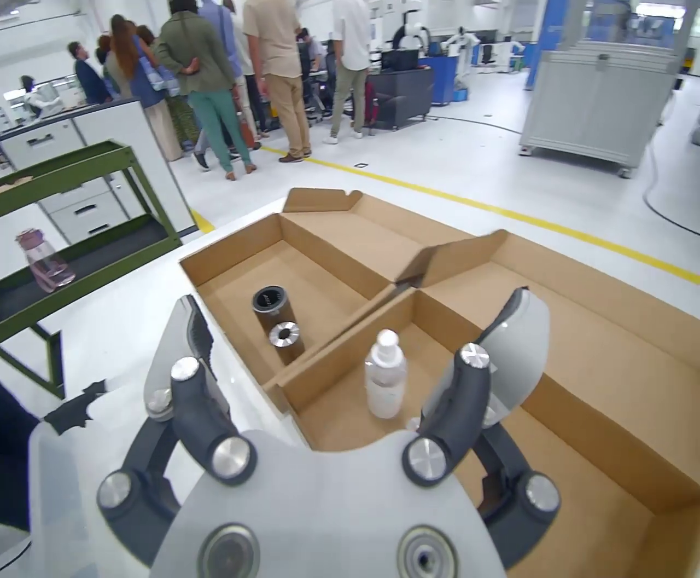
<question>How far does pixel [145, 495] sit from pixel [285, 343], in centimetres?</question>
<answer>27.2 centimetres</answer>
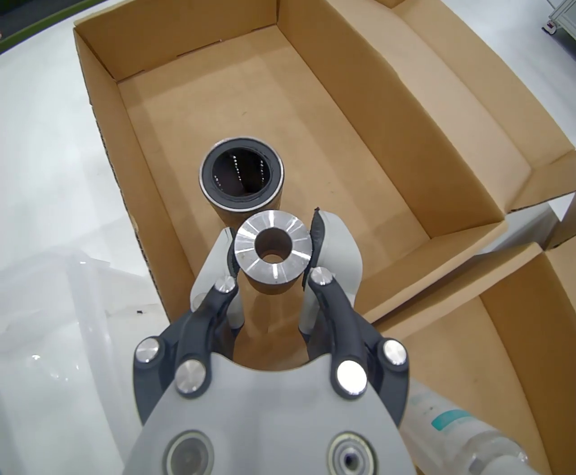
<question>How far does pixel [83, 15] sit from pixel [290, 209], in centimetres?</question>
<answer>40.5 centimetres</answer>
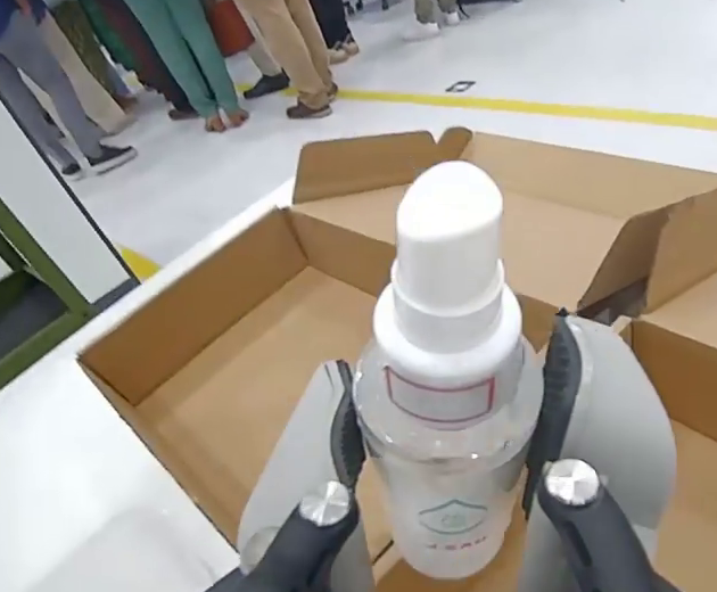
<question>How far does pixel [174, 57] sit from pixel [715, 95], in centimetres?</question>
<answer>263.4 centimetres</answer>
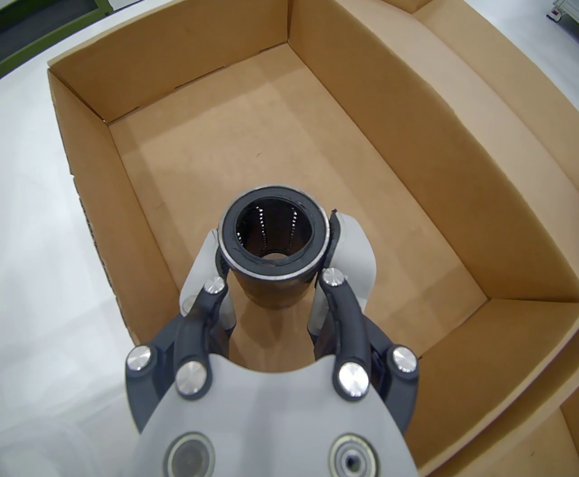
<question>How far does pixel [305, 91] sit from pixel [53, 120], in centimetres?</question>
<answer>25.9 centimetres</answer>
